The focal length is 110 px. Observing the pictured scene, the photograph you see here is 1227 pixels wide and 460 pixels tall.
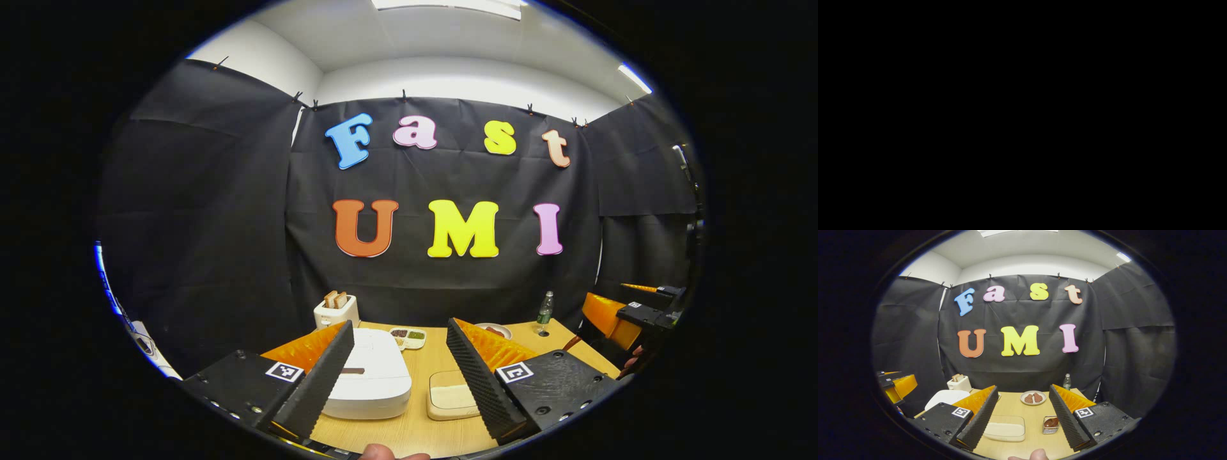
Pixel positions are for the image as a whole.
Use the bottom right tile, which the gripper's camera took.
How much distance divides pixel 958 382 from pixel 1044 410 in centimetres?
67.6

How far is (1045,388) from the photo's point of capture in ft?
3.038

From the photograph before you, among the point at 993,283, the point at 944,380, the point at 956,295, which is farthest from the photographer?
the point at 993,283

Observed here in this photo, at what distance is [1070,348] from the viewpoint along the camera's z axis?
0.940m

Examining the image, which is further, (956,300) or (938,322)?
(956,300)

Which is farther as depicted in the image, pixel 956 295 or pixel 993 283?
pixel 993 283

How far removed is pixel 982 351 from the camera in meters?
0.934

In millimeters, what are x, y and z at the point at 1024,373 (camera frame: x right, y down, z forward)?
(20, 281, 935)

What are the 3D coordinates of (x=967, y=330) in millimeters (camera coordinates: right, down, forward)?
(-557, -186, 909)

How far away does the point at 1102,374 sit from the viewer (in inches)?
33.79

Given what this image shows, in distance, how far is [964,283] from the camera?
846 mm

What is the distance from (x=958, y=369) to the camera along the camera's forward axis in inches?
35.08

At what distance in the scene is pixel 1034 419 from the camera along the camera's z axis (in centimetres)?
46.1

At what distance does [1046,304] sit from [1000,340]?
646 mm

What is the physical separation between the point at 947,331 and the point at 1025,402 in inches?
39.64

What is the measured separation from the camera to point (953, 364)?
2.868 ft

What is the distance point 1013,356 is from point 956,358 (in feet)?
1.943

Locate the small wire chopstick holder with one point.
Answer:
(1050, 429)
